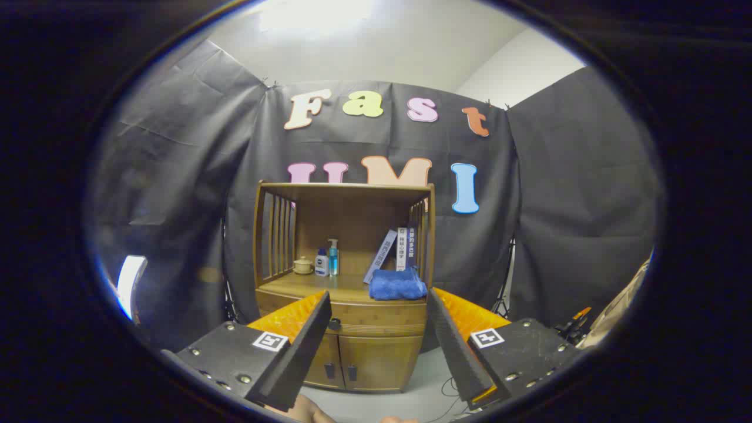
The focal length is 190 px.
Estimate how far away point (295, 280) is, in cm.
68.1
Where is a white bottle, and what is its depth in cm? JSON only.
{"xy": [322, 260], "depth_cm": 78.7}
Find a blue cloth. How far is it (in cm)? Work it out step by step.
Pixel: (395, 285)
Edges: (369, 284), (424, 283)
Apparent span = √((424 − 369)² + (284 − 283)²) = 55 px
True span ≈ 16.7 cm
Depth = focal length × true span ÷ apparent span = 190 × 16.7 ÷ 55 = 57.7 cm
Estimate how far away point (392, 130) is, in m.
0.954
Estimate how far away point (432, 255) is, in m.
0.535
